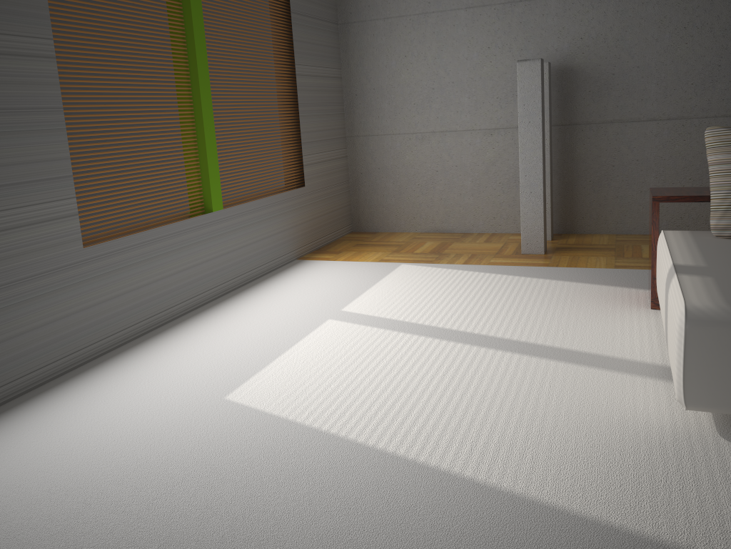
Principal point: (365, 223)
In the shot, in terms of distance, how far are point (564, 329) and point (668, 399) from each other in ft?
3.17

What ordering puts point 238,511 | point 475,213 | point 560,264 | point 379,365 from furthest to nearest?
point 475,213, point 560,264, point 379,365, point 238,511

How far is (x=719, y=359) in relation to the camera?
2385 millimetres

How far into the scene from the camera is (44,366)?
3.40 m

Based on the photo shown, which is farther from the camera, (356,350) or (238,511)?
(356,350)

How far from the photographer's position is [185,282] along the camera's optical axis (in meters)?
4.51

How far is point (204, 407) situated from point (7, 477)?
0.83m

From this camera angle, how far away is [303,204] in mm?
6155

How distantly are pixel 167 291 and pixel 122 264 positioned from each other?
1.54 feet

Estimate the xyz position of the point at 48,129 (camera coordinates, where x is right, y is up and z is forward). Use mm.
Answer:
(-1719, 510, 3419)

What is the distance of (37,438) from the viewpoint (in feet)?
9.18

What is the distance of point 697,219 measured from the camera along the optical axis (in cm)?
593

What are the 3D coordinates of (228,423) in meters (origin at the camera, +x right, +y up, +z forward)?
(-0.61, -0.89, 2.82)

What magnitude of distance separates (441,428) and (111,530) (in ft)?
4.27

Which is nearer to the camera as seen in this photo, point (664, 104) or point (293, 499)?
point (293, 499)

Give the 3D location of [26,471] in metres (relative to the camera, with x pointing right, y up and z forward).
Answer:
(-1.36, -0.99, 2.53)

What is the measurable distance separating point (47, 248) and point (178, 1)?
2.13 meters

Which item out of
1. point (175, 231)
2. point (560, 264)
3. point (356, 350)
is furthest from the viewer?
point (560, 264)

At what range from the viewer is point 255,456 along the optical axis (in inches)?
99.5

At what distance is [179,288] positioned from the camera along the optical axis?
14.6 ft

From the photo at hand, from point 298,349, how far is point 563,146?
3812mm

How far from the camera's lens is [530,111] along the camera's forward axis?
540 centimetres

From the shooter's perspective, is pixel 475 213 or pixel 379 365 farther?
pixel 475 213
